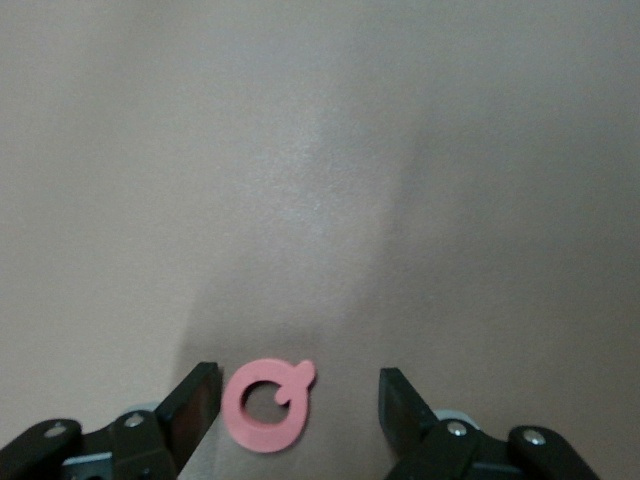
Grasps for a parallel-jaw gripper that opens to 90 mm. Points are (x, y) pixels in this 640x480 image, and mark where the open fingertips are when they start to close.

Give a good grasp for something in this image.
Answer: [[221, 348], [317, 459]]

